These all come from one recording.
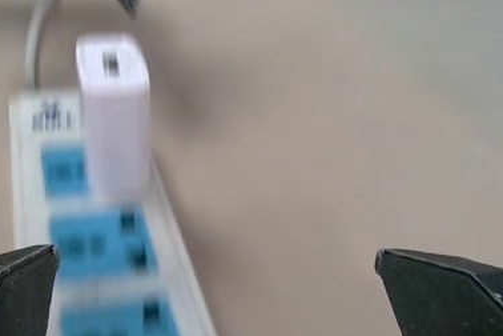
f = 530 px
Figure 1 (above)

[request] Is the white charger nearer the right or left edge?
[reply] left
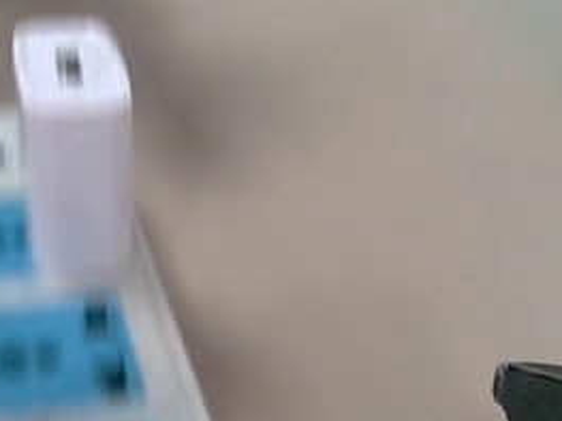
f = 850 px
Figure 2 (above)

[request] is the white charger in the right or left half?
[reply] left
